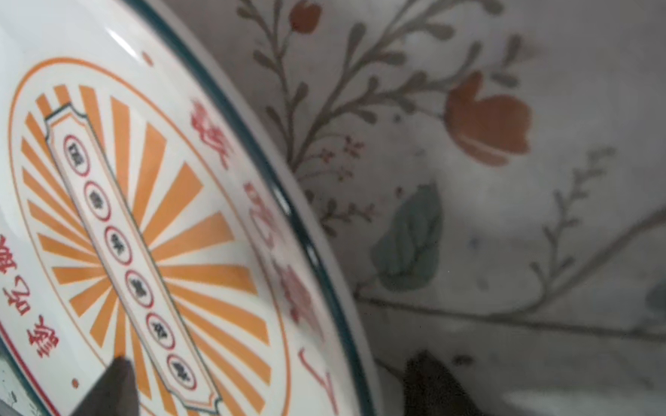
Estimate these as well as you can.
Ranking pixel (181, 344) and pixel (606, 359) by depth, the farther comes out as pixel (181, 344).
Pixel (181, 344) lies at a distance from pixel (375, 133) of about nine centimetres.
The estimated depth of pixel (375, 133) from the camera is eight centimetres.
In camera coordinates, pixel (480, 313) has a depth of nine centimetres.
